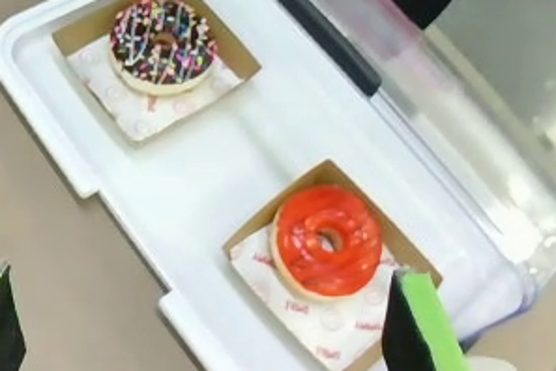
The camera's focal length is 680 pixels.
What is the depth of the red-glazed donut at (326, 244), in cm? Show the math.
Physical size ≈ 9.2 cm
Edge pixels: (317, 186), (335, 298)
Apparent size = sqrt((335 - 317)^2 + (298 - 186)^2) = 113 px
Distance = focal length * physical size / apparent size = 680 * 9.2 / 113 = 55.4 cm
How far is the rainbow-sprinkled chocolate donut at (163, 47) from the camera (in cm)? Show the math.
Physical size ≈ 9.3 cm
Edge pixels: (111, 46), (216, 46)
Apparent size = 216 - 111 = 105 px
Distance = focal length * physical size / apparent size = 680 * 9.3 / 105 = 60.2 cm
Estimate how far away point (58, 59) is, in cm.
59.0
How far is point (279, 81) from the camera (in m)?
0.63
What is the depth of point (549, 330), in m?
0.55
